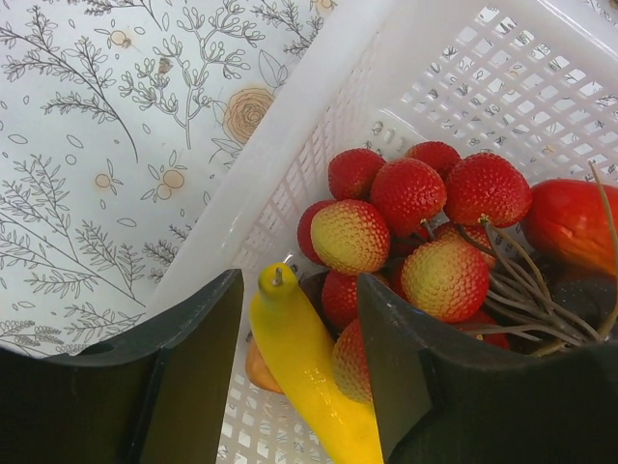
Q: How far is point (570, 288) from where the picture was taken? Report lengths in cm. No need to be exact.
A: 19
Q: Depth order question: does the yellow banana seen at (304, 359) come after point (193, 337) going away from the camera?
A: yes
Q: Checking: how far is point (434, 357) from my camera right now? Report lengths in cm. No need to be exact.
A: 7
